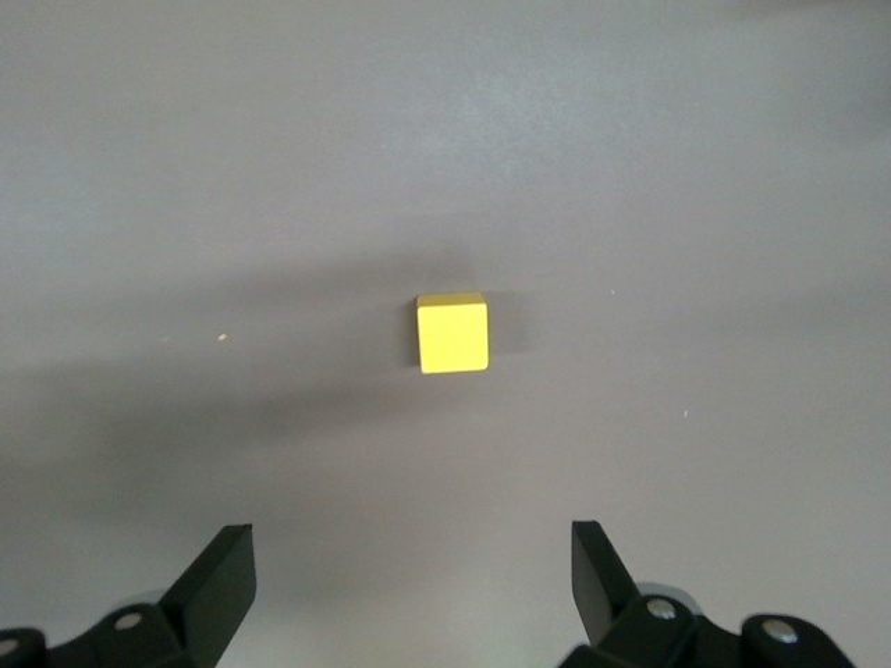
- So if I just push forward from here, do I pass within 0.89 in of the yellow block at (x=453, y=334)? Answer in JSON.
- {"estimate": false}
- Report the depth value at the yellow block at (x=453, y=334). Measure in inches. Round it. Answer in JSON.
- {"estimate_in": 16}
